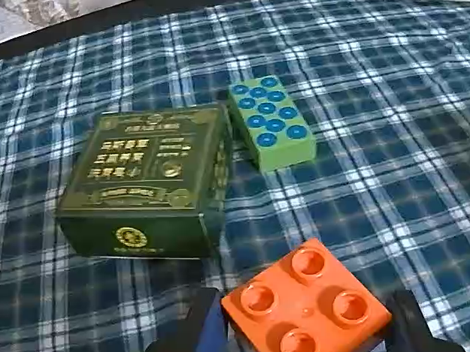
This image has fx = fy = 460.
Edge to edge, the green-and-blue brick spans 1.3 inches.
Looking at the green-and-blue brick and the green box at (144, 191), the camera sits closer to the green box.
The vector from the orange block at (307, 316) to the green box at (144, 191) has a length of 3.8 inches.
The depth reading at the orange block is 4.1 inches.
